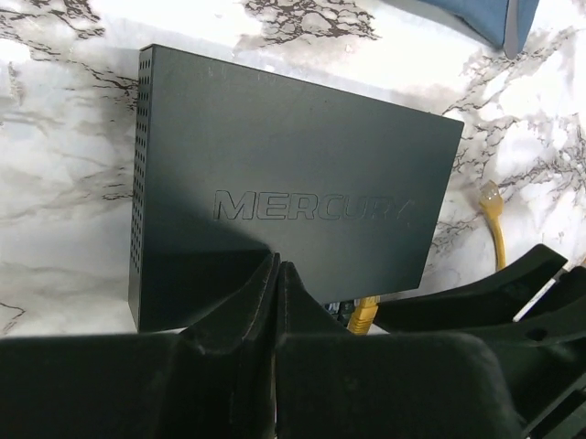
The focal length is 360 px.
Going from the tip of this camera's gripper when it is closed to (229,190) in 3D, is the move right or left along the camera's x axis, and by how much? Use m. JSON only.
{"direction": "left", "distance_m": 0.018}

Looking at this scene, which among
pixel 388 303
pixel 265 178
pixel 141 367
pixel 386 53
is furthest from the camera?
pixel 388 303

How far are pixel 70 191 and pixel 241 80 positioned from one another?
7.2cm

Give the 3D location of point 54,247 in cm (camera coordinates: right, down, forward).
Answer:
(-8.8, 0.9, 13.0)

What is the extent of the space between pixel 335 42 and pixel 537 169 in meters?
0.235

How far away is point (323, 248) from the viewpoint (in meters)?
0.165

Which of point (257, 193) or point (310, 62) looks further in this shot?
point (310, 62)

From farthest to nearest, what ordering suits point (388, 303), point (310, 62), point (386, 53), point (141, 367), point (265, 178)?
point (388, 303), point (386, 53), point (310, 62), point (265, 178), point (141, 367)

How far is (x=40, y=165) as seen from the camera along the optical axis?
120 millimetres

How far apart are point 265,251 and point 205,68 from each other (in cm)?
7.2

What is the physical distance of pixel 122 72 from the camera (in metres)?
0.124

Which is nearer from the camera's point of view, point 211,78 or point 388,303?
point 211,78

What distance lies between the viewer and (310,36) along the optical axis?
15.7 centimetres

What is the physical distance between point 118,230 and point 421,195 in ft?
0.480

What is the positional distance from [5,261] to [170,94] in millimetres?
82

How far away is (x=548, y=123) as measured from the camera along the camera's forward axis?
28.8cm

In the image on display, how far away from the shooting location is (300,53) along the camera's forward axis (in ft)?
0.515

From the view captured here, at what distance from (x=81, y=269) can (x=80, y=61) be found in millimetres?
75

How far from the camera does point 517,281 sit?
21.8 centimetres

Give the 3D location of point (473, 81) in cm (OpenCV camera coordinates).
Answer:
(11.2, -8.9, 22.3)

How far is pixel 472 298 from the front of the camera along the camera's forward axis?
0.223 meters

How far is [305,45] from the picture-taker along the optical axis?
0.515 feet

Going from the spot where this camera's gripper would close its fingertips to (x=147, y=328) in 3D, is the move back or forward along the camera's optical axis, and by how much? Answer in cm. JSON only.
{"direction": "back", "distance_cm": 1.8}

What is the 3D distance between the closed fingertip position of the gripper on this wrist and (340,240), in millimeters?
35

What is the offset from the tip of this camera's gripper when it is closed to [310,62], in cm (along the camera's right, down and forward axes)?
(1.3, -9.1, 1.2)

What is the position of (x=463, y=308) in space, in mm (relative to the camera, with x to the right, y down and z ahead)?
(106, 54, 225)

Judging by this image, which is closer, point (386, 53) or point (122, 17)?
point (122, 17)
